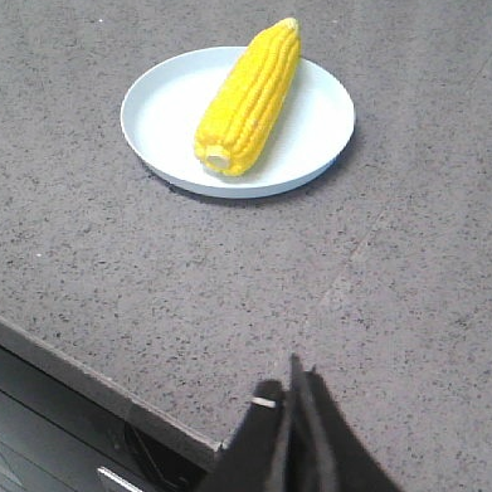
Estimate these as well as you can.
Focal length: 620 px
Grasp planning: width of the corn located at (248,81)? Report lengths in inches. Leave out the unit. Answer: 1.9
